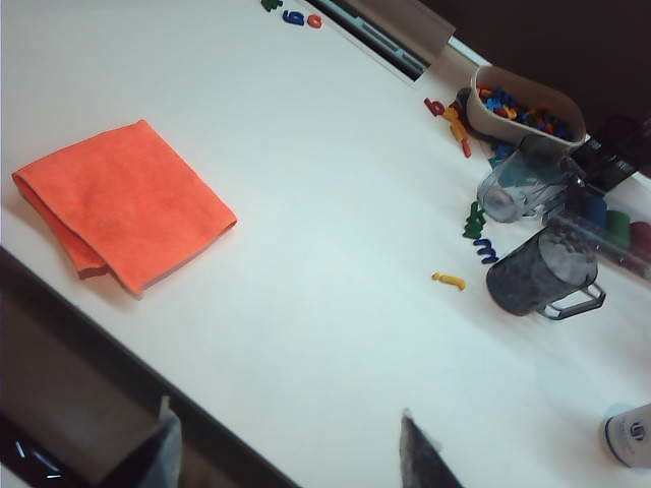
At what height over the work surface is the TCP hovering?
about 34.6 cm

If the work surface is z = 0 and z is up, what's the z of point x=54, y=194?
about 3.4 cm

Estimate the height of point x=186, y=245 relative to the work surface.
about 1.8 cm

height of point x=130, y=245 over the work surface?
about 2.7 cm

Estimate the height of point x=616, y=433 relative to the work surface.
about 2.3 cm

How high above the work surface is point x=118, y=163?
about 2.4 cm

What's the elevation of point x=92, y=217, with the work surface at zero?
about 3.0 cm

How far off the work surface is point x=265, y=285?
about 0.0 cm

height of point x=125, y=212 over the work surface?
about 2.5 cm

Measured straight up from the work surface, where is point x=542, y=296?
about 5.8 cm

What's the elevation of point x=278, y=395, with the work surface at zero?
about 0.0 cm

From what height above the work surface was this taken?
about 44.6 cm

